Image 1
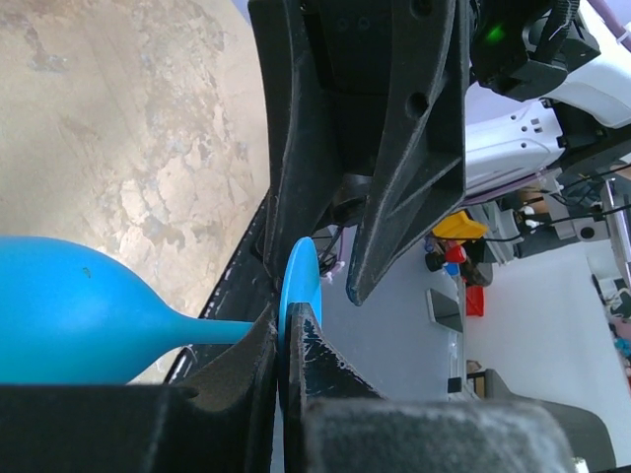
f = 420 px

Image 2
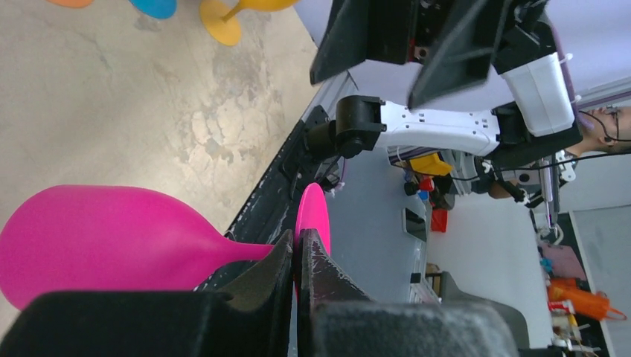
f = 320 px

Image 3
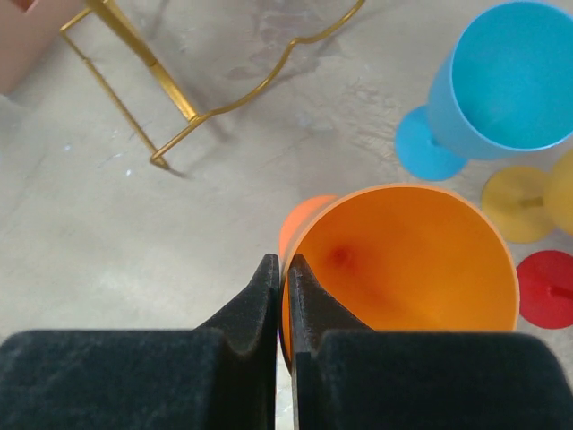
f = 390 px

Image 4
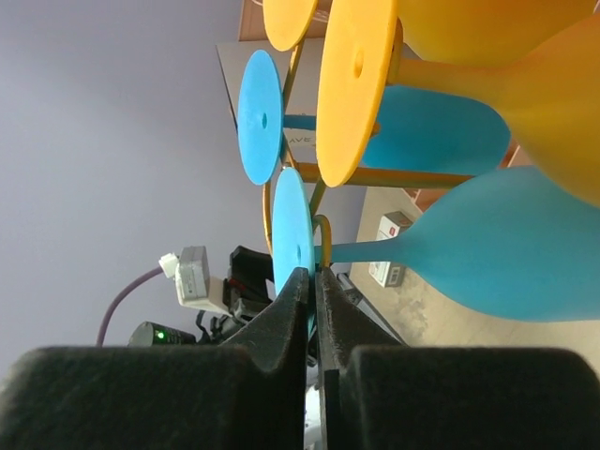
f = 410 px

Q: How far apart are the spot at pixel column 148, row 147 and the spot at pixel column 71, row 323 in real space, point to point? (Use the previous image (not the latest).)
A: 20cm
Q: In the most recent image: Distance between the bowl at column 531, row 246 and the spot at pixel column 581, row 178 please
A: 3cm
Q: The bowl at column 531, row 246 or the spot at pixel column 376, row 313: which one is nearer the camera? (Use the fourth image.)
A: the bowl at column 531, row 246
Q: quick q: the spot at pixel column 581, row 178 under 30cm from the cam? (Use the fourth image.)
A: yes
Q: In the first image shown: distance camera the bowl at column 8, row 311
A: 15cm
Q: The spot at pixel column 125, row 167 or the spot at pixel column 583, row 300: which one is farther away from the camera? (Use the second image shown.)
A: the spot at pixel column 583, row 300
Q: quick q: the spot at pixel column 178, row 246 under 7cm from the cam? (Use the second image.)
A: no
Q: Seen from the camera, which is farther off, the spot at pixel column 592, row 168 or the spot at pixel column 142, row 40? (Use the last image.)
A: the spot at pixel column 142, row 40
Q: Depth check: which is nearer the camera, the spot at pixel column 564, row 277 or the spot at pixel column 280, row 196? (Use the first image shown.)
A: the spot at pixel column 280, row 196
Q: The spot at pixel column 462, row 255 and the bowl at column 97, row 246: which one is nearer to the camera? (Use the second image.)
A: the bowl at column 97, row 246
